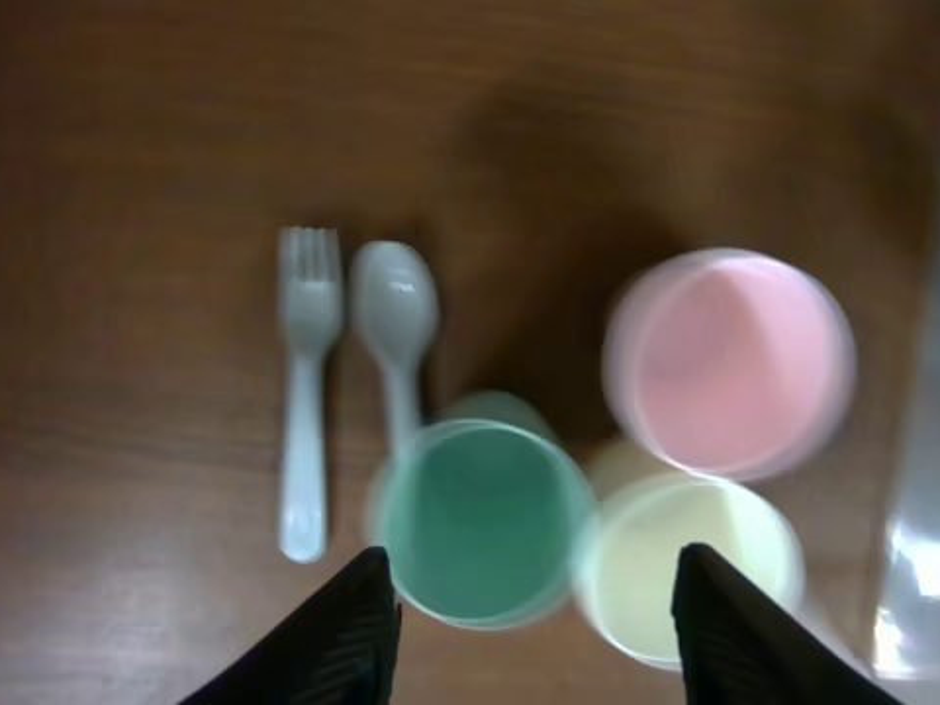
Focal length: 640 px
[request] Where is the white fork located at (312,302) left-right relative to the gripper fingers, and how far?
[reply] 0.102 m left, roughly.
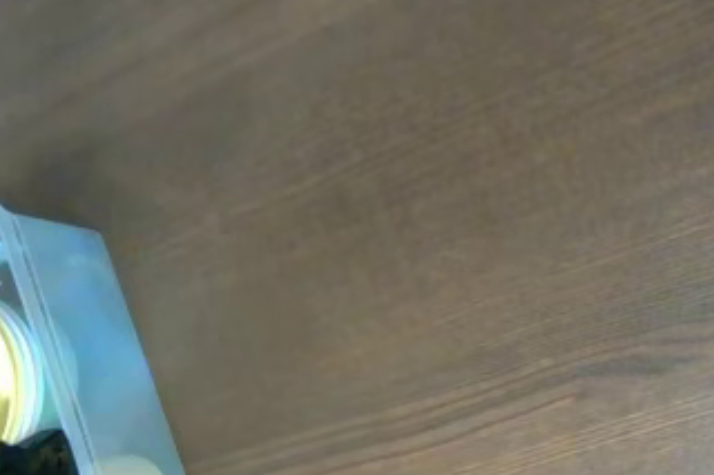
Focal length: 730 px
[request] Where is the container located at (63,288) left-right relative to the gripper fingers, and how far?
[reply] 0.221 m left, roughly.
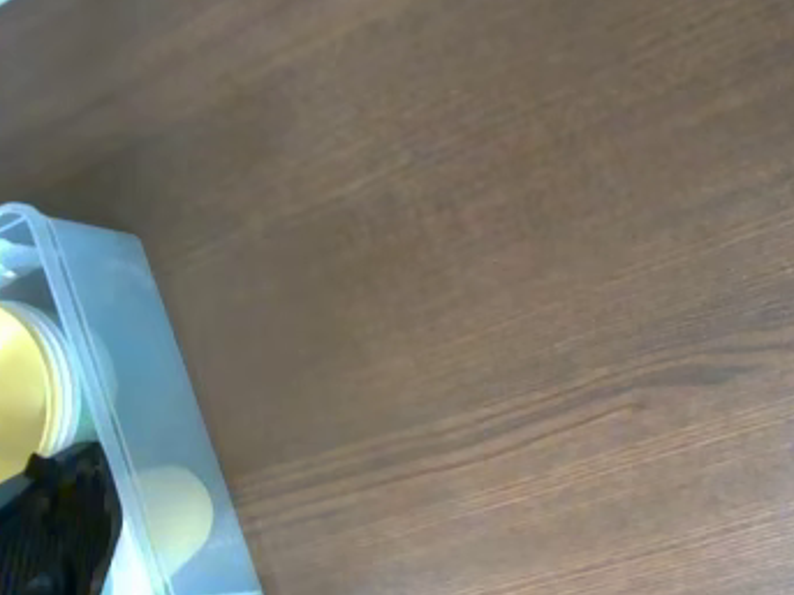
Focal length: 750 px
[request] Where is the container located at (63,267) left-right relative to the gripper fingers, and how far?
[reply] 0.230 m left, roughly.
